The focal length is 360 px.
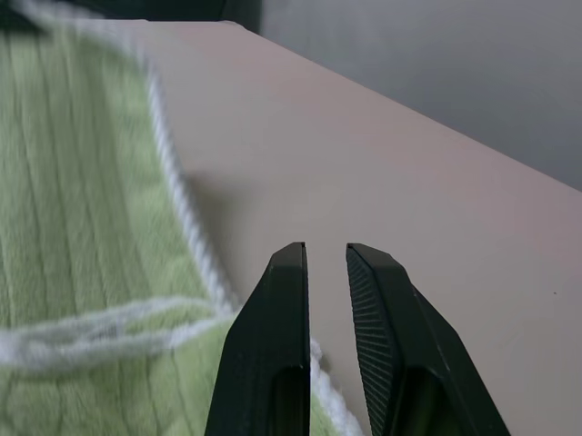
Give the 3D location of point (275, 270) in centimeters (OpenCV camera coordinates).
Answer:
(-0.2, 1.1, 7.6)

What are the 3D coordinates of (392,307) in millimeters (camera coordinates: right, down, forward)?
(20, 17, 67)

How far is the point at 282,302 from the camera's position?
0.222ft

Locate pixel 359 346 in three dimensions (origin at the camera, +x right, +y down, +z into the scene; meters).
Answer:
(0.017, 0.029, 0.080)

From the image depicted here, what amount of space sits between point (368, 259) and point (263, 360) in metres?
0.034

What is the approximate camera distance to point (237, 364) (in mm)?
59

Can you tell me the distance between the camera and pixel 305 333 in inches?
2.43

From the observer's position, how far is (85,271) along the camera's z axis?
0.491 feet

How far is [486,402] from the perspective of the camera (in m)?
0.056

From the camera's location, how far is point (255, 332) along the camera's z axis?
0.063 m

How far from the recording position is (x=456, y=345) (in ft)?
0.204

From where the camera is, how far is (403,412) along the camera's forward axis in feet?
0.203

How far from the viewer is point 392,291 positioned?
70 millimetres
